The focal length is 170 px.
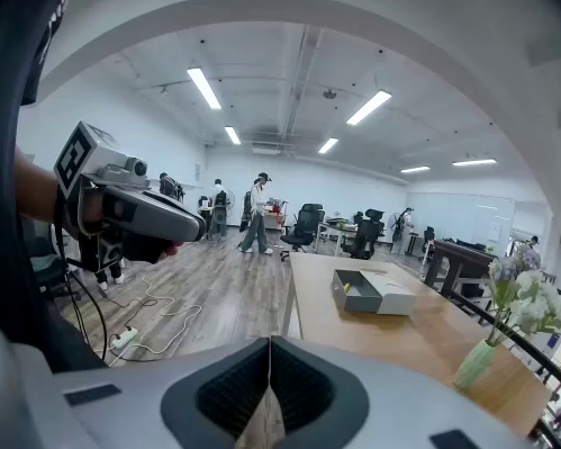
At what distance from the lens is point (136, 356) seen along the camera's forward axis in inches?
28.59

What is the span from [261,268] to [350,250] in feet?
5.315

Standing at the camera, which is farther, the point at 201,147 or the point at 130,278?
the point at 201,147

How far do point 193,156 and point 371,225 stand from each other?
5129mm

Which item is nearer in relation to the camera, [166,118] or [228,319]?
[228,319]

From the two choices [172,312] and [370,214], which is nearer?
[172,312]

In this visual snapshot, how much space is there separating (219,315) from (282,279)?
1189mm

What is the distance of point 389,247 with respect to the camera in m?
5.976

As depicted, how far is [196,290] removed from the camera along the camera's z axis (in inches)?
69.64

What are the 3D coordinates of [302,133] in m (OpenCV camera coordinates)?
(0.708, -2.823, 5.083)

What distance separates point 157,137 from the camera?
3.107 m

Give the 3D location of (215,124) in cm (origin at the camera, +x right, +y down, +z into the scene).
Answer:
(-178.0, -290.3, 441.3)

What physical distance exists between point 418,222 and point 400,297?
6.655 m

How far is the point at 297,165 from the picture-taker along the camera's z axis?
234.74 inches

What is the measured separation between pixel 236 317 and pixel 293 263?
965mm

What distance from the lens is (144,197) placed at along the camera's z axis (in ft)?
0.470

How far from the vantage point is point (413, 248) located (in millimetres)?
5189

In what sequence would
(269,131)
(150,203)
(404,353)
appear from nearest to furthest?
1. (150,203)
2. (404,353)
3. (269,131)

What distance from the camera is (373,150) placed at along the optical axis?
5463 millimetres

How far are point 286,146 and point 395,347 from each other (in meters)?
5.970

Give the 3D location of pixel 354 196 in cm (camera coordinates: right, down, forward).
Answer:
(273.5, -108.6, 613.4)

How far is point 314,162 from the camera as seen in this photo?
6006mm

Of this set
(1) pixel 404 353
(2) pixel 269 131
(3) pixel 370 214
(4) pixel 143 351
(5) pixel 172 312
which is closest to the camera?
(1) pixel 404 353
